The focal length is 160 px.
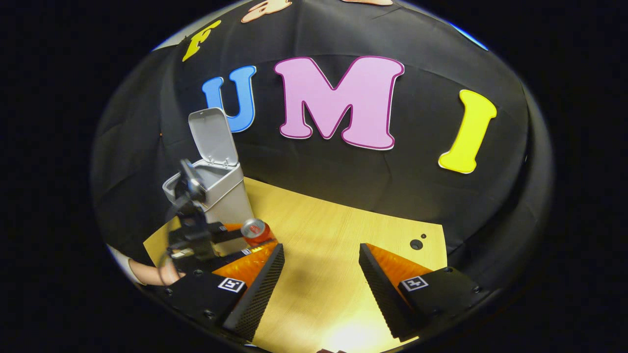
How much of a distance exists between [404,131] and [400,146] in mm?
52

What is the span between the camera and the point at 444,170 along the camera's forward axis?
356 mm

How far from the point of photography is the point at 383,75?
0.277 meters

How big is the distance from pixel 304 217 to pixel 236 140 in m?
0.484

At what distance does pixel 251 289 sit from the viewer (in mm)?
65

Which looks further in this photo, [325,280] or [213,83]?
[213,83]

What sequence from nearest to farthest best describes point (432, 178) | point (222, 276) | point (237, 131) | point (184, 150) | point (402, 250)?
point (222, 276)
point (432, 178)
point (402, 250)
point (237, 131)
point (184, 150)

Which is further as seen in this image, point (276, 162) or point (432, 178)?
point (276, 162)

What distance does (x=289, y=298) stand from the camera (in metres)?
0.309

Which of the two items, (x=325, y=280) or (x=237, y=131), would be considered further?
(x=237, y=131)

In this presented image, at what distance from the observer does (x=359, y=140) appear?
42.1 centimetres

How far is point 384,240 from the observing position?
483 millimetres

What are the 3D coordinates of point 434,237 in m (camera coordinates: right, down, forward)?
(0.470, 0.255, 0.450)

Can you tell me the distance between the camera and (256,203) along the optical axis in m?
0.655

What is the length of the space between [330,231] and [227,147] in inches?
17.97

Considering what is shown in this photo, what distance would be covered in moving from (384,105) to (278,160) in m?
0.442

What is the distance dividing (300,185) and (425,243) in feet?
1.908

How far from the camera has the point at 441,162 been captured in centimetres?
34.5

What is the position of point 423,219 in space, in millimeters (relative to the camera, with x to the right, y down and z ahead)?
(438, 182, 514)

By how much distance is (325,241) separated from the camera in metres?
0.493

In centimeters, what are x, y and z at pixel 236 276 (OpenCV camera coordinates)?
(-5.3, 7.3, 7.7)

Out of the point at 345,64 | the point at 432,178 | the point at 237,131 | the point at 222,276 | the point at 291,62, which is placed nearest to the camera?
the point at 222,276

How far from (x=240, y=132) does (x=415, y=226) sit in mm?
842
